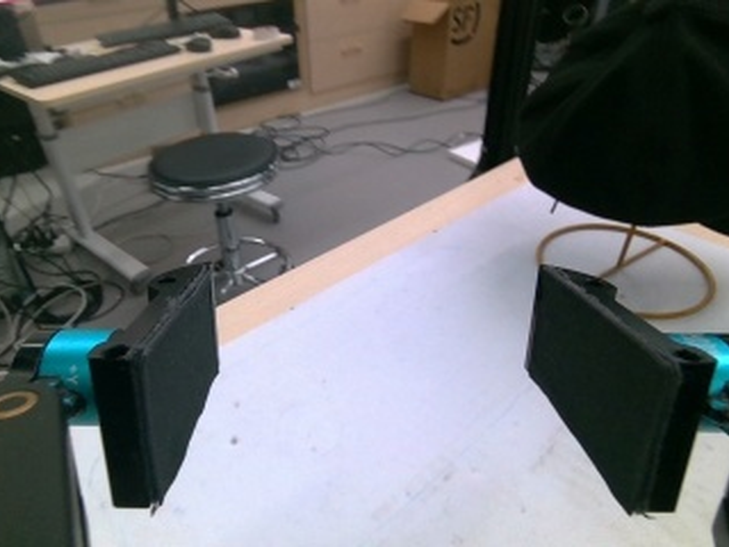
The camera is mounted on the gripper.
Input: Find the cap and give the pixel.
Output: (x=675, y=103)
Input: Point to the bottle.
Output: Not in view.
